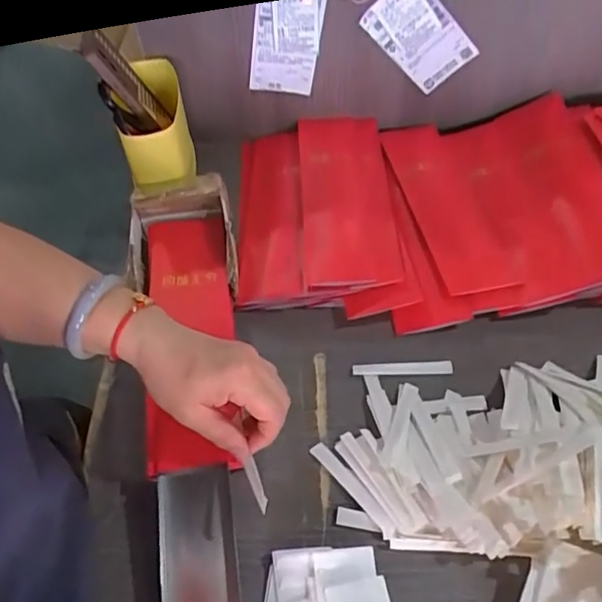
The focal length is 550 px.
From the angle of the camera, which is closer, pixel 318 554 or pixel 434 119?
pixel 318 554

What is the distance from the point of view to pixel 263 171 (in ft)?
2.44

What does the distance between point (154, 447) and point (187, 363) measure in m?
0.09

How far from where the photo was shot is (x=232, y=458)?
42.1 cm

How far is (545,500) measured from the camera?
0.39 metres

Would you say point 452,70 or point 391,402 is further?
point 452,70

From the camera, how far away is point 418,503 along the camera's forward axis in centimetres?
42.7

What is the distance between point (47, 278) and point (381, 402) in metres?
0.29

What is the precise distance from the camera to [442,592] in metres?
0.40

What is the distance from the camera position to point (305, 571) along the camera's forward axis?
40.7cm

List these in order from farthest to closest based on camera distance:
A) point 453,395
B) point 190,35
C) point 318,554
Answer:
point 190,35, point 453,395, point 318,554

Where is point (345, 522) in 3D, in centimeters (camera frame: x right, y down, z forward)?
(3.5, 17.3, 43.2)

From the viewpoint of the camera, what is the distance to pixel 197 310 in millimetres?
558

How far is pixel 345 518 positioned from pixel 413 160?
467 mm

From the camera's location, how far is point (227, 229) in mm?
580

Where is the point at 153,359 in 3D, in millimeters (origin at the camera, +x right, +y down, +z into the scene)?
(-104, 41, 391)

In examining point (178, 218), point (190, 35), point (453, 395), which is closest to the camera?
point (453, 395)

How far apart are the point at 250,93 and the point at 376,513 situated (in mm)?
537

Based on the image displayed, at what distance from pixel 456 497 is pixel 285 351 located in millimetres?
206

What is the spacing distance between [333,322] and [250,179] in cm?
29.5

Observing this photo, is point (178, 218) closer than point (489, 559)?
No

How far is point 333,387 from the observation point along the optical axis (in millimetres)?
519

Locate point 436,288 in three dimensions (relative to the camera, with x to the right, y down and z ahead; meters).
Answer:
(0.135, -0.013, 0.548)
